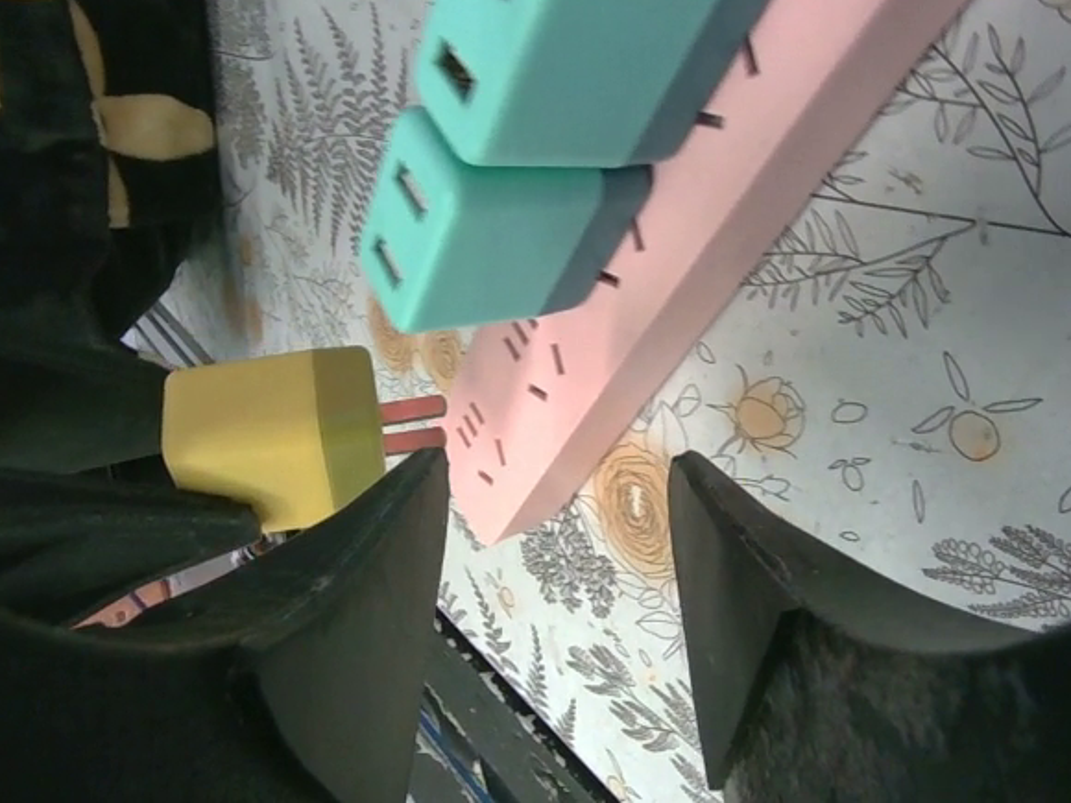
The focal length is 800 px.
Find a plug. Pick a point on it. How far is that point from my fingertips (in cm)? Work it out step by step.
Where the fingertips would meet: at (557, 467), depth ~ 14.9 cm
Plug: at (595, 13), depth ~ 11.2 cm
Ahead = object depth - fingertip depth = 11.2 - 14.9 = -3.7 cm
Right of the fingertips ~ 0.6 cm
Down from the fingertips ~ -6.8 cm
Straight-line distance = sqrt(ahead**2 + right**2 + down**2) = sqrt((-3.7)**2 + 0.6**2 + (-6.8)**2) = 7.8 cm
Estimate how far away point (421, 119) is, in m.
0.138
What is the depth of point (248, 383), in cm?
17.3
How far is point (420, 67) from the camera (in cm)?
13.2
